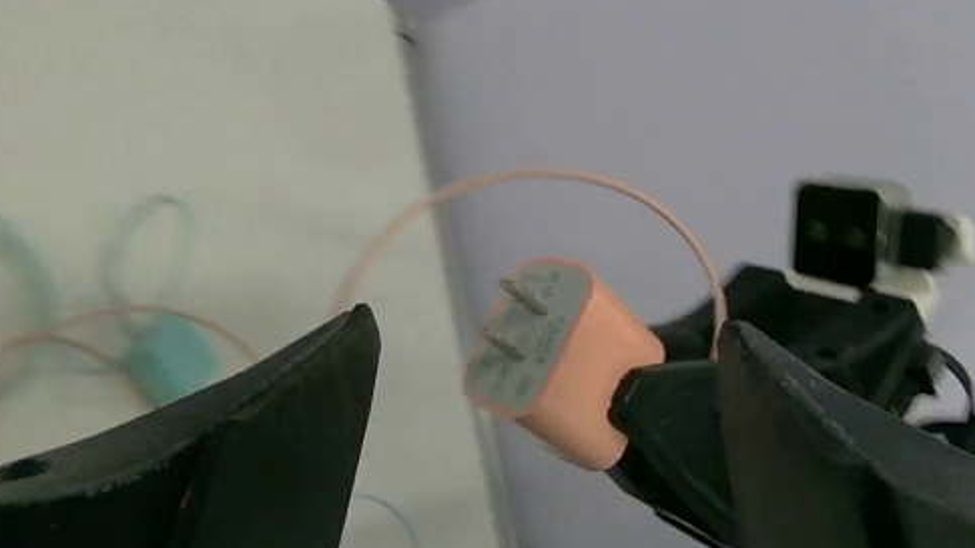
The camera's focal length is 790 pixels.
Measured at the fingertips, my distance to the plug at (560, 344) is 4.6 cm.
